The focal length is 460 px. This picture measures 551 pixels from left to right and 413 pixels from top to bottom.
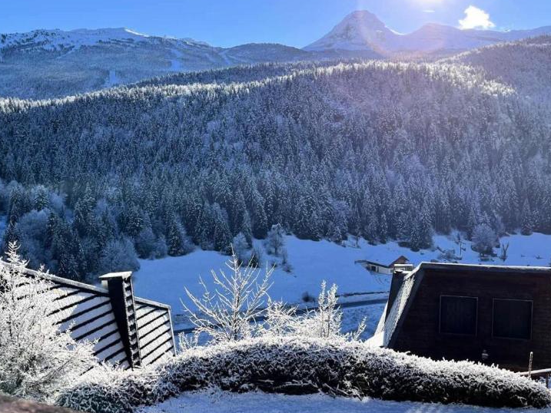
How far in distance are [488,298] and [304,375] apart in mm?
9641

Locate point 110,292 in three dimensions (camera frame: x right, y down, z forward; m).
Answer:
(-5.28, 2.77, 14.20)

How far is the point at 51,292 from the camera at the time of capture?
10480 millimetres

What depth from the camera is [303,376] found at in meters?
9.74

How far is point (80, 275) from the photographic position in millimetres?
67916

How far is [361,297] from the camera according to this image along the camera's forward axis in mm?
68543

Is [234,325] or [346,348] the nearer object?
[346,348]

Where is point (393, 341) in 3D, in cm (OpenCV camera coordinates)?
(429, 496, 1696)

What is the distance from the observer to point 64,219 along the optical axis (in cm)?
7623

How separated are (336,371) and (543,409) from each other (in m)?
4.08

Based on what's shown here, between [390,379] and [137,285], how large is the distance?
6401 centimetres

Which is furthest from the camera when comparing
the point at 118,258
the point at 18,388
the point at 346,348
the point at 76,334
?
the point at 118,258

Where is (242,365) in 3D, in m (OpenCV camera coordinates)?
(-0.73, 3.47, 9.83)

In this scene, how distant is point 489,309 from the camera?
1659cm

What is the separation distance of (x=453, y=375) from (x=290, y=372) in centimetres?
341

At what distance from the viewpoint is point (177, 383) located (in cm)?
951

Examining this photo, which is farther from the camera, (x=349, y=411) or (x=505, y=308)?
(x=505, y=308)

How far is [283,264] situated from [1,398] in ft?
260

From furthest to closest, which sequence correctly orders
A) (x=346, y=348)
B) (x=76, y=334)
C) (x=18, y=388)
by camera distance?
(x=76, y=334) → (x=346, y=348) → (x=18, y=388)

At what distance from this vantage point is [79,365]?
32.2 feet

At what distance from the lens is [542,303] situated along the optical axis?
16.3 meters

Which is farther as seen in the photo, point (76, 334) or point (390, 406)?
point (76, 334)

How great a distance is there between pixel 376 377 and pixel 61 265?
66803 mm
